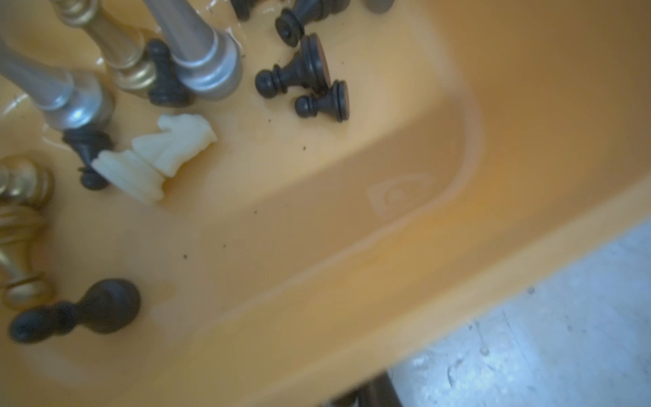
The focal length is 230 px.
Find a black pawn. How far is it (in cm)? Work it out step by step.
Position in the image: (306, 72)
Opposite edges: (255, 83), (326, 61)
Apparent size = √((326 − 255)² + (83 − 61)²) = 74 px
True size ≈ 3.1 cm
Depth = focal length × true size ÷ apparent size = 230 × 3.1 ÷ 74 = 9.6 cm
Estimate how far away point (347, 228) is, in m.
0.096
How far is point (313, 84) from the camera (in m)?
0.095
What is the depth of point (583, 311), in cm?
9.3
